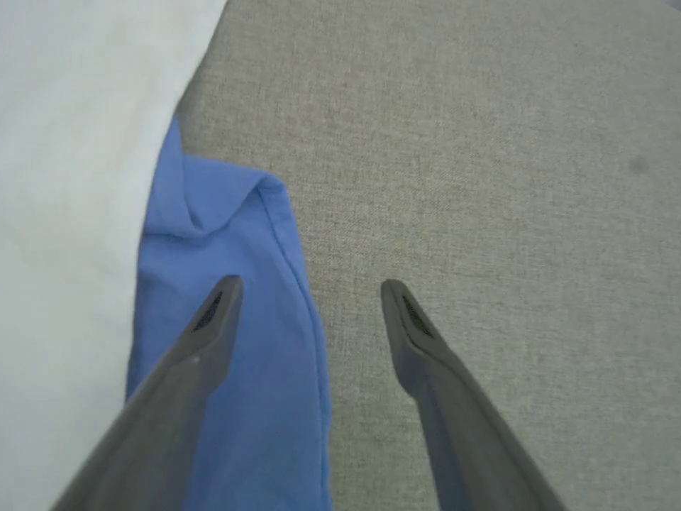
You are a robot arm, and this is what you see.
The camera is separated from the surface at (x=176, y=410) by 0.062m.
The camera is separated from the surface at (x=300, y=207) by 0.129m.
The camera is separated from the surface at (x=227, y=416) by 0.099m.
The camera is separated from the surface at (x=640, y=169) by 0.178m.
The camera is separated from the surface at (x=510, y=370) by 0.132m.
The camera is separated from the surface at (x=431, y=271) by 0.134m.
